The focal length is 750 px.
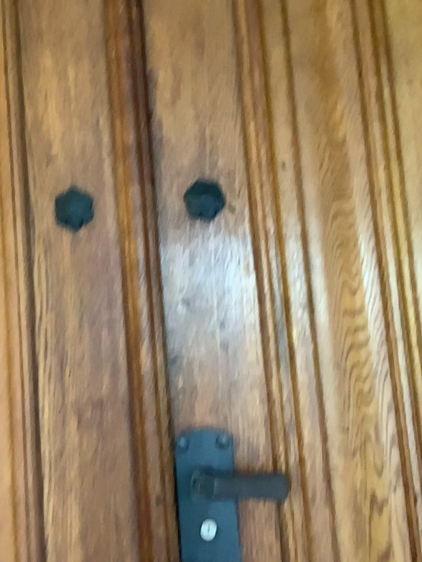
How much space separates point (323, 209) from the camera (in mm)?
1146

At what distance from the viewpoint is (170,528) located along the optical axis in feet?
3.52

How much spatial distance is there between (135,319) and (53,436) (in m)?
0.21

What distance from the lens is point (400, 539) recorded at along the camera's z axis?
3.48 feet

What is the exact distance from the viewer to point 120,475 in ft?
3.63

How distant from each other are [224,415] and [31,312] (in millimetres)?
329

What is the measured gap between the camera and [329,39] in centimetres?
117

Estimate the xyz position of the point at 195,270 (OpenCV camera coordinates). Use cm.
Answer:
(-2, -2, 114)

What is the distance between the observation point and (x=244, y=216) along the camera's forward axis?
114 cm

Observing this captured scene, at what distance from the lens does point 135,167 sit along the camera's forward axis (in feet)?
3.73

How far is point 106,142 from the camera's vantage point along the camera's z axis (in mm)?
1169

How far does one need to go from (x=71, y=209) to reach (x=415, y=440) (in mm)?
612

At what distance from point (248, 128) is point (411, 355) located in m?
0.41

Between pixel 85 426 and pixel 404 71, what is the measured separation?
28.4 inches

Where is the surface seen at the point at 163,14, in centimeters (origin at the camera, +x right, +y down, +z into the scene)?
(-8, -42, 120)

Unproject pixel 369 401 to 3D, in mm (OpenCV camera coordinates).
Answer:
(227, 173, 1095)

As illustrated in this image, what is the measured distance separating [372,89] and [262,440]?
55cm

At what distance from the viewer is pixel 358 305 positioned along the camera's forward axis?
1110 millimetres
